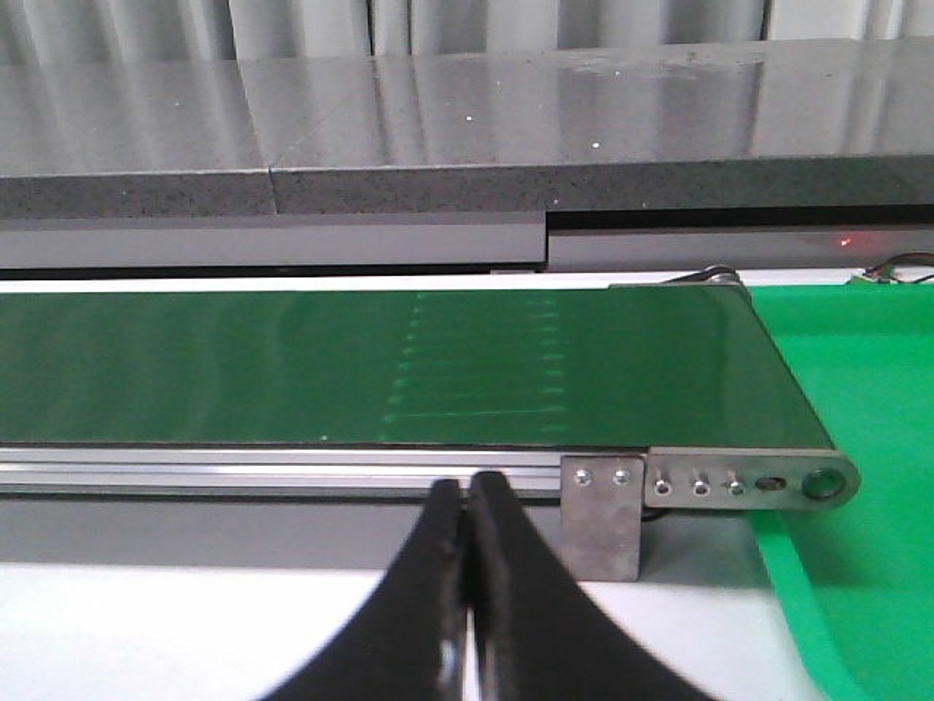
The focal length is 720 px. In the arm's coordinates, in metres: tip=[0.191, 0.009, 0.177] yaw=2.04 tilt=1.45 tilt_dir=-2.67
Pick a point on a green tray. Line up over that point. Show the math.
Green tray: pixel (851, 568)
Going straight down, the gripper lands: below the image
Error right in the image ≈ 0.160 m
Error up in the image ≈ 0.145 m
Image right, in the arm's axes = (cos(yaw), sin(yaw)) = (cos(2.04), sin(2.04)) = (-0.452, 0.892)
Image up, in the arm's axes = (-sin(yaw), cos(yaw)) = (-0.892, -0.452)
Move = error right * image right + error up * image up = 0.160 * (-0.452, 0.892) + 0.145 * (-0.892, -0.452) = (-0.202, 0.077) m
New position = tip + move = (0.191, 0.009) + (-0.202, 0.077) = (-0.011, 0.086) m
Distance to move = sqrt((-0.202)^2 + 0.077^2) = 0.216 m
Already lined up (within 0.02 m)? 0.216 >= 0.02, so no
